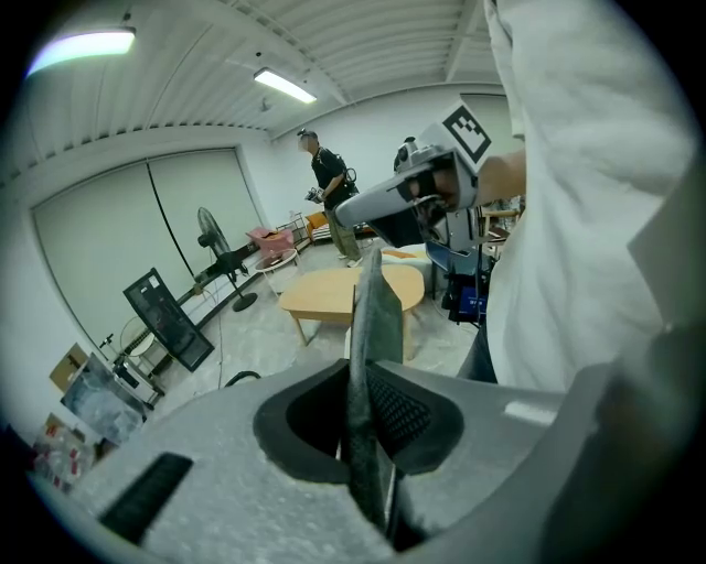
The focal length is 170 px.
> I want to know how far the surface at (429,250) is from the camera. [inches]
About 50.5 in.
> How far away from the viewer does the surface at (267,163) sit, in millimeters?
It's 3120 mm away.
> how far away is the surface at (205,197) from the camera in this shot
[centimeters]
Estimated at 216.6 cm.
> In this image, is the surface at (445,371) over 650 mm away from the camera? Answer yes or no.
Yes
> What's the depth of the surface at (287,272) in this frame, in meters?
2.335 m from the camera.
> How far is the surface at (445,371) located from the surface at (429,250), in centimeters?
About 90.9 cm.
